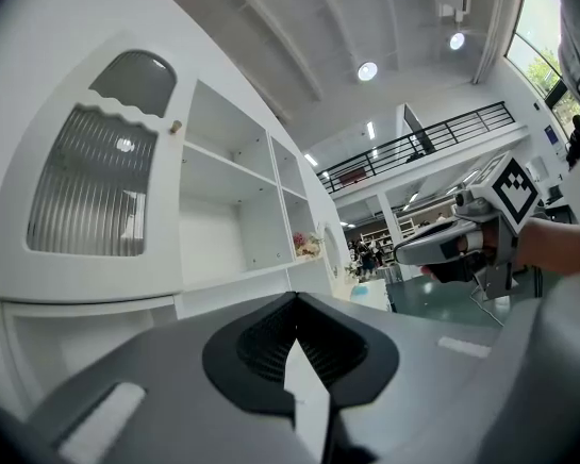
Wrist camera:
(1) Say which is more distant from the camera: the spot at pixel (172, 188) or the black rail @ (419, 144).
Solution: The black rail @ (419, 144)
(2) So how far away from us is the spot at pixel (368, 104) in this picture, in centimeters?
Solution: 379.9 cm
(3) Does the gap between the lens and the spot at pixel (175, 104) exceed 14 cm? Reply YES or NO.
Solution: YES
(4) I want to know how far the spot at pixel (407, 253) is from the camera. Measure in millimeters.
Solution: 176 mm
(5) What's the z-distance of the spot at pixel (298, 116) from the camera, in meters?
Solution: 4.412 m
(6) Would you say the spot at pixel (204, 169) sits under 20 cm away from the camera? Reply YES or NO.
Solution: NO
